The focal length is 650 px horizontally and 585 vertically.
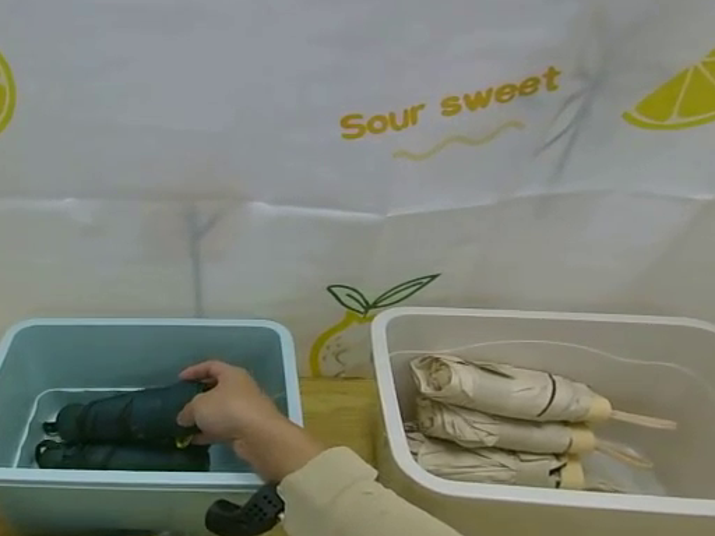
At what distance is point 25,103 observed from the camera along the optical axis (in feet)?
1.707

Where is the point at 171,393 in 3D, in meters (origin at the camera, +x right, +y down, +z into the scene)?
(-0.173, 0.133, 0.596)

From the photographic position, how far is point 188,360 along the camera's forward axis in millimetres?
645

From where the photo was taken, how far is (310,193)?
2.001 feet

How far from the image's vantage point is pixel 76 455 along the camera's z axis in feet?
1.920

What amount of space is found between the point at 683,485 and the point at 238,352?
1.442ft

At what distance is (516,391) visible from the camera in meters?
0.637

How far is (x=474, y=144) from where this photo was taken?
0.596 m

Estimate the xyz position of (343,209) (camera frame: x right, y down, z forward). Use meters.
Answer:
(-0.015, -0.059, 0.622)

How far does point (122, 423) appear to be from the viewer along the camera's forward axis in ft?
1.917

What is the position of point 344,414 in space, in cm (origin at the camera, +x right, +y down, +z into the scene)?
(-1.5, 17.7, 72.4)

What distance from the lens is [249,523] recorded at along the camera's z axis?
44.5 cm

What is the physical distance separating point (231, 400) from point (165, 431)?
0.122m

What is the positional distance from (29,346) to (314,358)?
0.323 meters

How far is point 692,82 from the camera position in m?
0.620
